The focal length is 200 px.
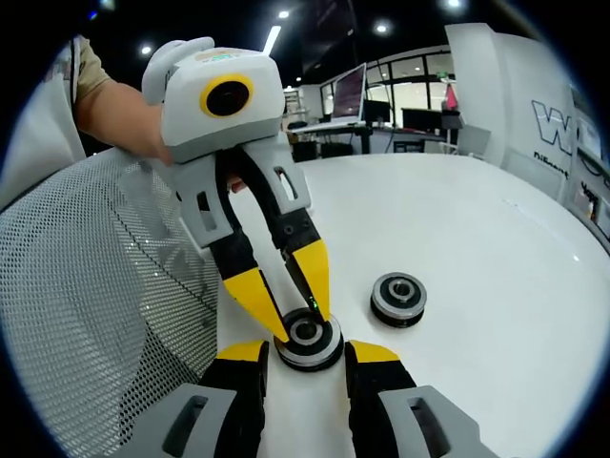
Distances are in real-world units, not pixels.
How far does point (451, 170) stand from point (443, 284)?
20.43 inches

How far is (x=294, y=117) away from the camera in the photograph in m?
3.336

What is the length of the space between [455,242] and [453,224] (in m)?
0.048

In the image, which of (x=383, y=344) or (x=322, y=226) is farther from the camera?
(x=322, y=226)

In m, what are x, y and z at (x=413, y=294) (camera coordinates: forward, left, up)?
(0.125, -0.075, -0.037)

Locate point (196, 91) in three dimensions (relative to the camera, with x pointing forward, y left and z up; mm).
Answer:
(66, 54, 73)

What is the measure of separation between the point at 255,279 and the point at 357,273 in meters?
0.105

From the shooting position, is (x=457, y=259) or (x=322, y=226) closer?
(x=457, y=259)

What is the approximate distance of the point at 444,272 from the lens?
0.162 meters

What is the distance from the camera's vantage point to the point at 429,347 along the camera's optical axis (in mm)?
107

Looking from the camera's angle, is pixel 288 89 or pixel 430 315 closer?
pixel 430 315

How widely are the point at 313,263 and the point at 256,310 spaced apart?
0.041m

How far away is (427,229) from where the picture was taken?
0.225m

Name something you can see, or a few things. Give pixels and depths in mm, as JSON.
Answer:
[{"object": "monitor", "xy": [348, 93], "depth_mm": 631}]

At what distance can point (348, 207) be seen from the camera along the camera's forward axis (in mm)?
290

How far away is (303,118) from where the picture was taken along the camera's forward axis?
3.406m

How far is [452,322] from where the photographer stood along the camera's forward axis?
0.118 metres

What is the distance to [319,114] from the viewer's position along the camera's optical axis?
152.55 inches
